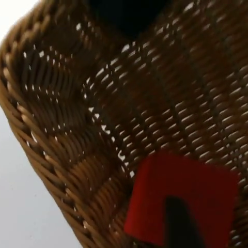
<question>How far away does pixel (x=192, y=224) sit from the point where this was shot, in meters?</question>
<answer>0.093m</answer>
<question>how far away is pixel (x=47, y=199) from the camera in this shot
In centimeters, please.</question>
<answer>29.4cm</answer>
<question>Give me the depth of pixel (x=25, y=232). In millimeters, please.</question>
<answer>287mm</answer>
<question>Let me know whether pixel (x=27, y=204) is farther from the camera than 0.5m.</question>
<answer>No</answer>
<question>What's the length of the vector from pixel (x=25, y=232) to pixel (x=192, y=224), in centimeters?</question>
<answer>23.4cm</answer>
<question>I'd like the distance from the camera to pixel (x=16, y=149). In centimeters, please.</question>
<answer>30.4cm</answer>
